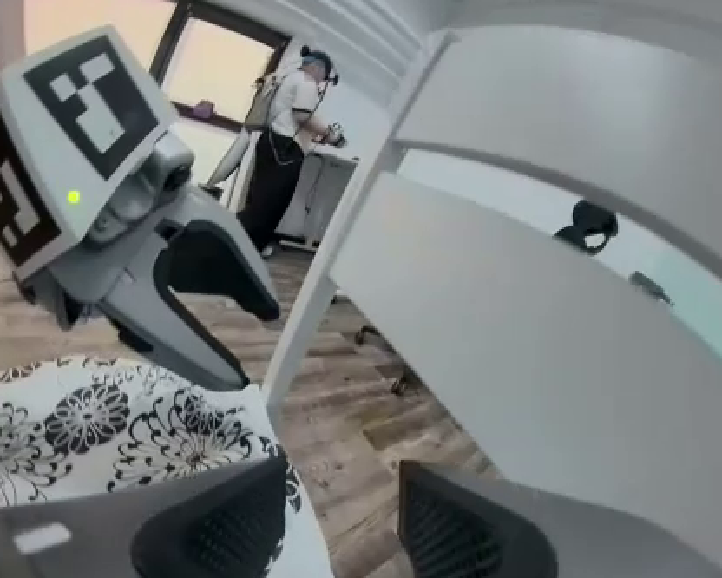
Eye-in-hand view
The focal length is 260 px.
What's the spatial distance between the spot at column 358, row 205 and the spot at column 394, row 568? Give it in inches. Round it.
32
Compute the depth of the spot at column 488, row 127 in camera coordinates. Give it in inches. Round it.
6
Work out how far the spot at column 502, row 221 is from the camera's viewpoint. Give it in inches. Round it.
6
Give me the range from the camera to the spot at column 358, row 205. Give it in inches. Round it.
9
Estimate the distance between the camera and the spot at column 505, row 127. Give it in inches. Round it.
6
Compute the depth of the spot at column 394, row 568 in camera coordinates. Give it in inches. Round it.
18
